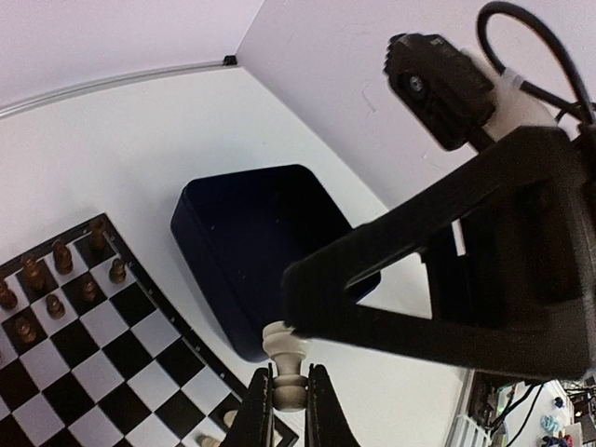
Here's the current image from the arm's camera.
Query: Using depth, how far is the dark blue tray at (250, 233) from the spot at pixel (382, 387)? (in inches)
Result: 9.8 inches
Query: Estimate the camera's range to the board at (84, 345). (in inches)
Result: 7.9 inches
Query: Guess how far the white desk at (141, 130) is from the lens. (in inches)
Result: 14.8 inches
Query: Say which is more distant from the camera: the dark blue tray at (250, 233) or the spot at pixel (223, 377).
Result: The dark blue tray at (250, 233)
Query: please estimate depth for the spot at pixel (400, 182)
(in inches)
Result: 22.4 inches
